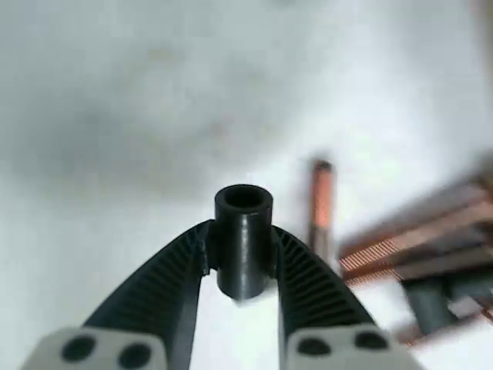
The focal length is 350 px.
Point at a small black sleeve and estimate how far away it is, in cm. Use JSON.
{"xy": [244, 241], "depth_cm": 12.1}
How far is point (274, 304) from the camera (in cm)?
18.5
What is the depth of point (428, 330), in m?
0.169
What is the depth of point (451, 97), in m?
0.130
